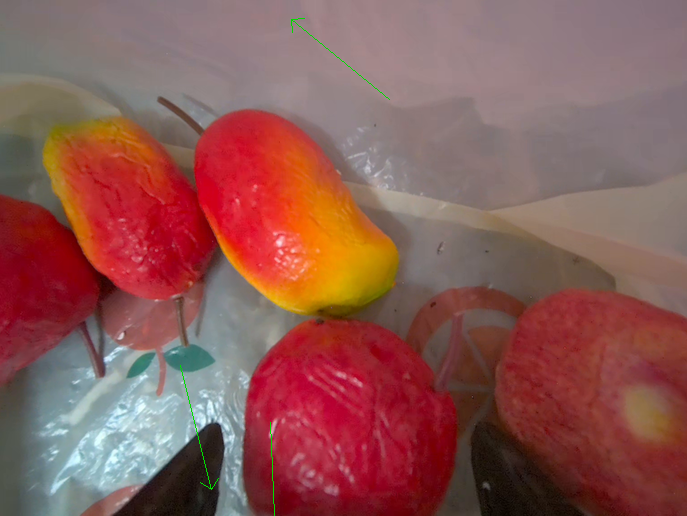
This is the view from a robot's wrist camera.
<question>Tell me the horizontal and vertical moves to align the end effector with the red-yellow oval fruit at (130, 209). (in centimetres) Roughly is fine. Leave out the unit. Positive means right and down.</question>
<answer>-7, -6</answer>
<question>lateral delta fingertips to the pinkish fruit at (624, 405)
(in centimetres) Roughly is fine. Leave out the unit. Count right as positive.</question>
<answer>7</answer>
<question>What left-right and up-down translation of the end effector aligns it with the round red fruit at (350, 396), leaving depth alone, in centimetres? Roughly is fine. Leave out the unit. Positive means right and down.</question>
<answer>0, -3</answer>
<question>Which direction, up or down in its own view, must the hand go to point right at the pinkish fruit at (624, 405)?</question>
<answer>up</answer>
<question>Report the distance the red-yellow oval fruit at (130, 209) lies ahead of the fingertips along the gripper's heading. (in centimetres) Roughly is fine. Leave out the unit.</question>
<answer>3</answer>
